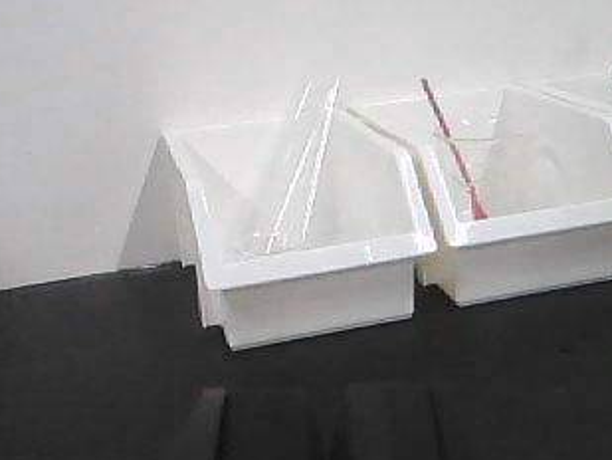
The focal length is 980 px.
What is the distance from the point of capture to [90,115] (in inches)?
30.84

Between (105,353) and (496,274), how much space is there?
0.889 ft

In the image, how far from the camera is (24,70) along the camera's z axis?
2.504ft

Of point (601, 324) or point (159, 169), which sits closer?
point (601, 324)

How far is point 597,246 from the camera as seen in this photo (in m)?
0.683

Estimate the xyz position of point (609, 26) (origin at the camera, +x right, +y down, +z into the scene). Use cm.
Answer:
(27.2, -18.2, 86.6)

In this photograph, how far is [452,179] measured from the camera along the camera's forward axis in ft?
2.624

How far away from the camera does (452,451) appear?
0.326ft

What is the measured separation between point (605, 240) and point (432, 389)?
19.7 cm

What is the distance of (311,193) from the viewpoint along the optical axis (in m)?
0.784

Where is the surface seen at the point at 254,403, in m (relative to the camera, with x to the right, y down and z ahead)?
(-0.006, 0.020, 0.111)

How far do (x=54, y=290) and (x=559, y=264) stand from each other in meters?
0.396

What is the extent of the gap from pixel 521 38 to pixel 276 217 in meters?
0.272

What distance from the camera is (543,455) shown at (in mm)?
492

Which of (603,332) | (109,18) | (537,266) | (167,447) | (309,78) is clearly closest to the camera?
(167,447)

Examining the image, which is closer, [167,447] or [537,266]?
[167,447]

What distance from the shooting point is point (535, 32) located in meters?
0.851

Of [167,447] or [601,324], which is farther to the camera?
[601,324]

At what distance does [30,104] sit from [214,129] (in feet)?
0.479

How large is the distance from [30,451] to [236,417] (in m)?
0.474

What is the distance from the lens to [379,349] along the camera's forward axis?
62.6 centimetres

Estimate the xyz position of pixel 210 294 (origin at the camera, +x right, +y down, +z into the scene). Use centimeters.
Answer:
(-6.4, 4.3, 65.9)

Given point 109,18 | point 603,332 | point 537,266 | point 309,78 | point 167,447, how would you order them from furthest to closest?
1. point 309,78
2. point 109,18
3. point 537,266
4. point 603,332
5. point 167,447
